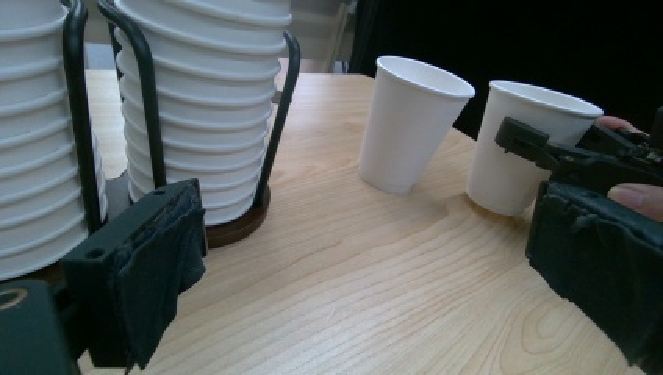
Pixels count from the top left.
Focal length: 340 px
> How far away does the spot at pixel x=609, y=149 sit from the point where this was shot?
Approx. 10.9 inches.
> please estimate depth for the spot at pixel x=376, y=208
Approx. 12.0 inches.
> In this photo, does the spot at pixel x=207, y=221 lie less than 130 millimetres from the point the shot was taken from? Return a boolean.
False
